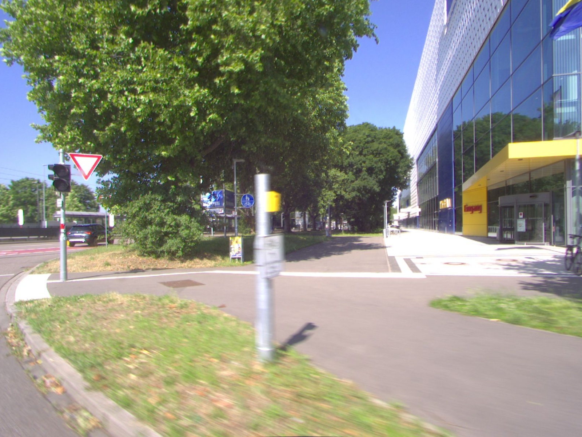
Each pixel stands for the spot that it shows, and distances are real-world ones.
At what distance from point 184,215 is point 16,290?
7232 mm

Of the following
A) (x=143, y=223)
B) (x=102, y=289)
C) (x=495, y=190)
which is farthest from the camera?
(x=495, y=190)

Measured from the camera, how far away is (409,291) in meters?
8.20

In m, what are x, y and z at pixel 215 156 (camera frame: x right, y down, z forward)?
(-4.25, -3.34, 20.38)

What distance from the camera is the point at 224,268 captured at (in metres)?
13.8

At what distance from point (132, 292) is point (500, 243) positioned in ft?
76.1

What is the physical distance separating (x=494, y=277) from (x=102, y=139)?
45.3 feet

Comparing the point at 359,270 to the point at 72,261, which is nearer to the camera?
the point at 359,270

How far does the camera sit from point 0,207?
5737 cm

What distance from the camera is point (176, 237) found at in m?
14.9

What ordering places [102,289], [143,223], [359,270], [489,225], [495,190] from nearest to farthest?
[102,289]
[359,270]
[143,223]
[489,225]
[495,190]

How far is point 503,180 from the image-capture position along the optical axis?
88.1ft

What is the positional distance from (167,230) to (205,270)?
3.74 meters

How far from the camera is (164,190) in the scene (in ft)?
49.3

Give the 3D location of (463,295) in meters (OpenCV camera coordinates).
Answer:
(3.82, 1.64, 7.80)

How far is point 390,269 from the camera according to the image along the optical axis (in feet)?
40.4

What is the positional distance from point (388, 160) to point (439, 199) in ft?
30.1

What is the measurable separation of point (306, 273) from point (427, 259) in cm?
665

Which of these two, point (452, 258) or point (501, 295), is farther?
point (452, 258)

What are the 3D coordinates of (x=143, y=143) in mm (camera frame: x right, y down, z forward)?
(-5783, -2826, 14239)

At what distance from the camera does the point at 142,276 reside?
10799 millimetres

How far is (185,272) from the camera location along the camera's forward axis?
11.9m
